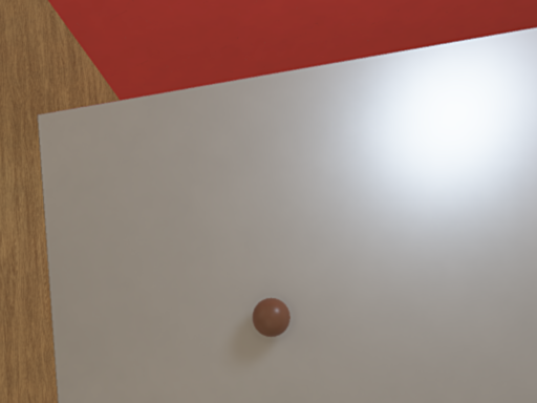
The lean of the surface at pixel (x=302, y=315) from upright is 90 degrees.
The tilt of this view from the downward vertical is 14 degrees.
